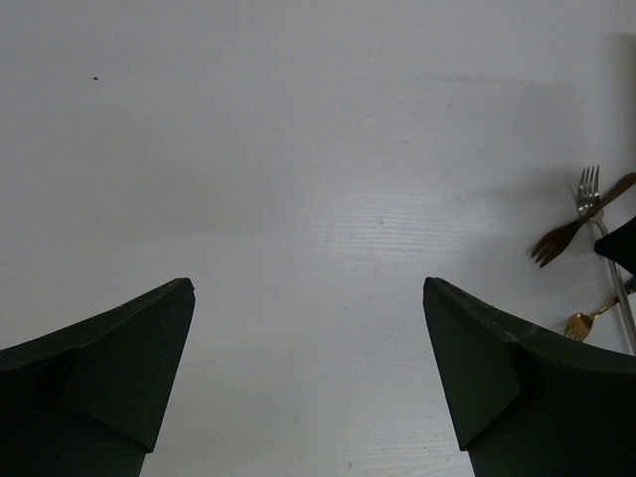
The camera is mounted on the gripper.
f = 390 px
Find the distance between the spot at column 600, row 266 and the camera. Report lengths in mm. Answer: About 407 mm
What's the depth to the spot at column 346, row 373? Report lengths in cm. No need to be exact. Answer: About 36 cm
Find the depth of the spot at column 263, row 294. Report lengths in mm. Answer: About 360 mm
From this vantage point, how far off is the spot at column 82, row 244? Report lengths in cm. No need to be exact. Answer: About 35 cm
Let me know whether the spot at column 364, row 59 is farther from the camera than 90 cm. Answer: No
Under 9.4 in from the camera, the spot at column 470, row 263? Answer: No
